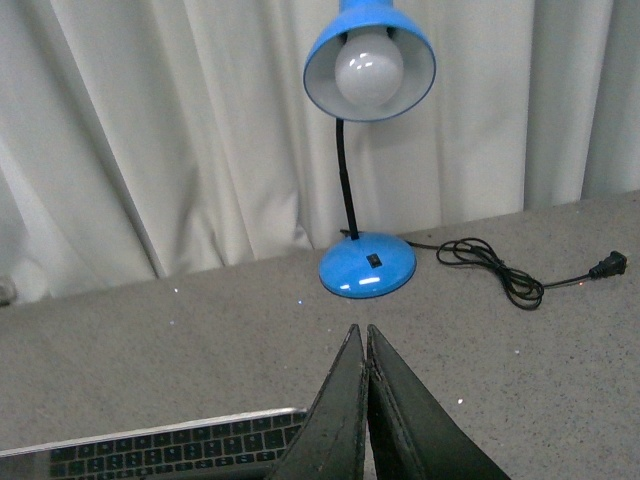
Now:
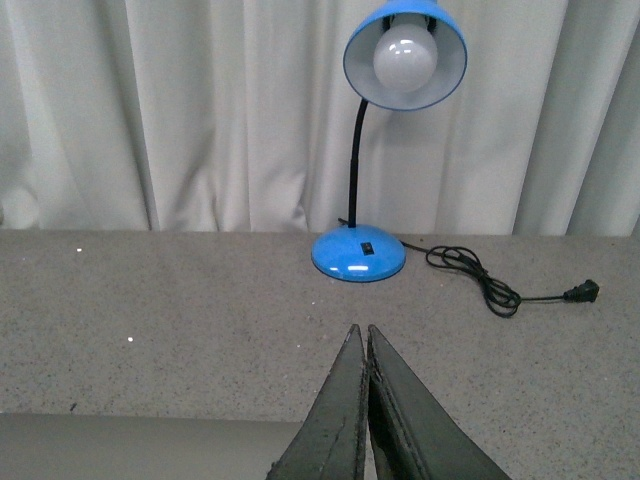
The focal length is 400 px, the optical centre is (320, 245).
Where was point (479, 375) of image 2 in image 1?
[512, 383]
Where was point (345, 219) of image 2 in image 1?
[347, 230]
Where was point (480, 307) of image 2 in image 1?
[502, 302]
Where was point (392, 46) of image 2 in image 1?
[352, 61]
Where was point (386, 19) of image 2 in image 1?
[340, 35]
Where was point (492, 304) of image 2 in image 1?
[514, 297]
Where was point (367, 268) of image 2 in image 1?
[378, 279]
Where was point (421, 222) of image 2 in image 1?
[426, 216]
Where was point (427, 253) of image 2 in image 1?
[438, 250]
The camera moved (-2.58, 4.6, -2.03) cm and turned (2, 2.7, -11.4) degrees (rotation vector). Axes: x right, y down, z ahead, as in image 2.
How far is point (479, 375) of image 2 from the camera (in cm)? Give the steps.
Same point in image 1: (512, 383)
Lens distortion: small
With the camera's turn undone = (512, 383) rotated by (-2, -2.7, 11.4) degrees = (460, 429)
Parallax in y = 429 - 375 = 54 px
Pixels from centre = 429 - 245 = 184 px
Depth = (focal length * move down - pixels from centre * move ahead) / parallax = (400 * 4.6 - 184 * (-2.03)) / 54 = (1840 - (-373.52)) / 54 = 2213.52 / 54 = 41.0 cm
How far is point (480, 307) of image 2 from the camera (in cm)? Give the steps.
Same point in image 1: (502, 302)
Lens distortion: small
With the camera's turn undone = (502, 302) rotated by (-2, -2.7, 11.4) degrees = (465, 348)
Parallax in y = 348 - 307 = 41 px
Pixels from centre = 348 - 245 = 103 px
Depth = (focal length * move down - pixels from centre * move ahead) / parallax = (400 * 4.6 - 103 * (-2.03)) / 41 = (1840 - (-209.09)) / 41 = 2049.09 / 41 = 50.0 cm
